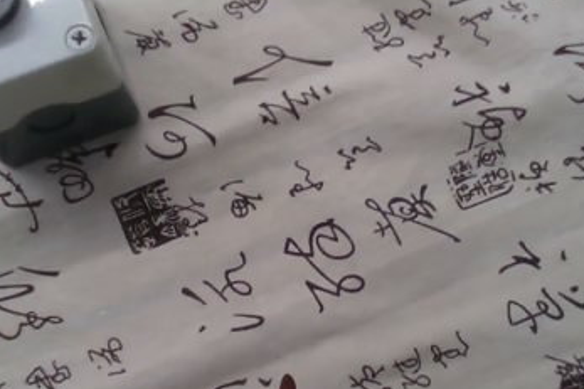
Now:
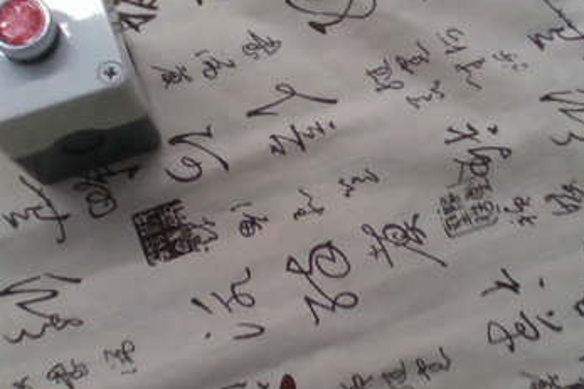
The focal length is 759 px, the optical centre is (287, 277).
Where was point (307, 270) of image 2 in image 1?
[307, 252]
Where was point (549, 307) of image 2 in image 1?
[573, 282]
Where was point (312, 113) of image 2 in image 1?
[305, 77]
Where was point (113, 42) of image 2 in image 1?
[81, 4]
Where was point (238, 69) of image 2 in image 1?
[220, 31]
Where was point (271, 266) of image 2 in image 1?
[268, 249]
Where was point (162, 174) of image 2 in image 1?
[143, 151]
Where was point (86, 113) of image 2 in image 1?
[54, 86]
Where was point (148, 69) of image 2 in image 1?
[121, 35]
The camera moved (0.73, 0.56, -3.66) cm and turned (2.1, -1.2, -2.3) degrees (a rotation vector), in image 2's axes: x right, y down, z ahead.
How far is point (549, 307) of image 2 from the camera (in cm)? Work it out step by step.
Match in image 1: (573, 282)
Lens distortion: small
With the camera's turn undone = (573, 282) rotated by (-2.1, 1.2, 2.3) degrees = (591, 322)
Disparity in x = 591 - 549 = 42 px
Pixels from centre = 591 - 287 = 304 px
Depth = (focal length * move right - pixels from centre * move ahead) / disparity = (759 * 0.73 - 304 * (-3.66)) / 42 = (554.07 - (-1112.64)) / 42 = 1666.71 / 42 = 39.7 cm
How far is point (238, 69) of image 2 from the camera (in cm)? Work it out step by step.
Match in image 1: (220, 31)
Lens distortion: small
With the camera's turn undone = (220, 31) rotated by (-2.1, 1.2, 2.3) degrees = (246, 60)
Disparity in y = 60 - 69 = -9 px, too small to triangulate
Depth by eye ≈ 43.3 cm
